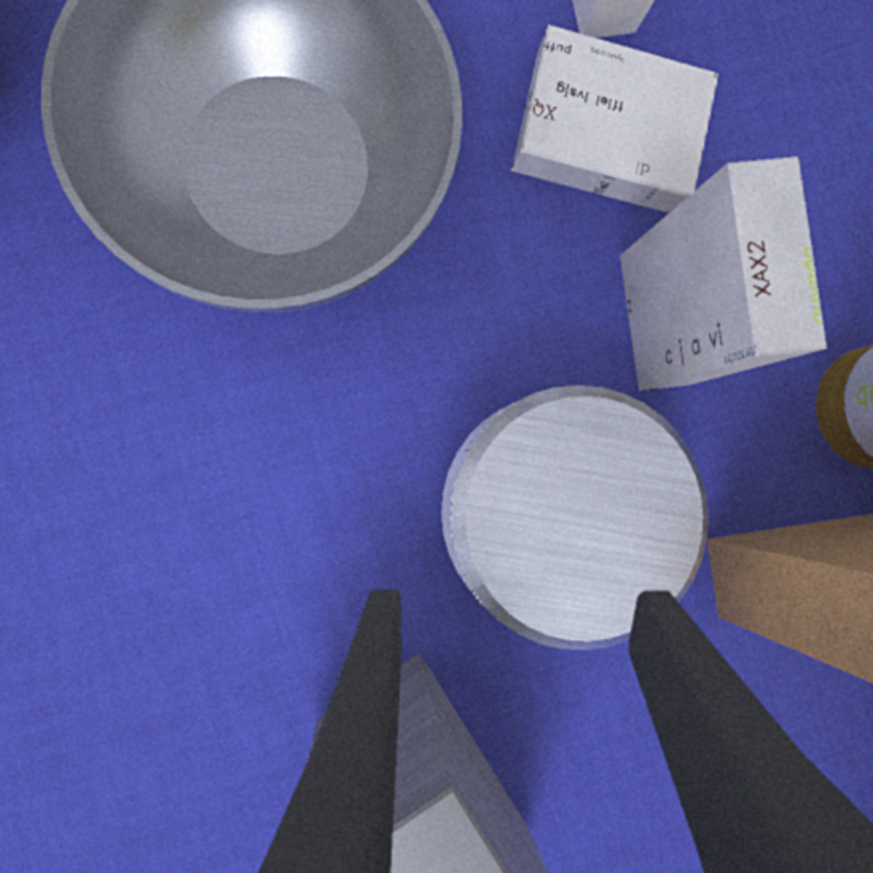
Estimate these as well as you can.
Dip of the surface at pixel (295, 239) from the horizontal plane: 0 degrees
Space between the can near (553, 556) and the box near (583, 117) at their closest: 0.08 meters
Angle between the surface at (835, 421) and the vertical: 0 degrees
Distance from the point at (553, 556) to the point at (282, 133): 0.18 meters
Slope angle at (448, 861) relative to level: 0 degrees
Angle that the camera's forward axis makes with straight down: 7 degrees
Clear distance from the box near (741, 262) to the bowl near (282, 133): 0.07 meters
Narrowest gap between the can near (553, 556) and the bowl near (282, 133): 0.06 meters
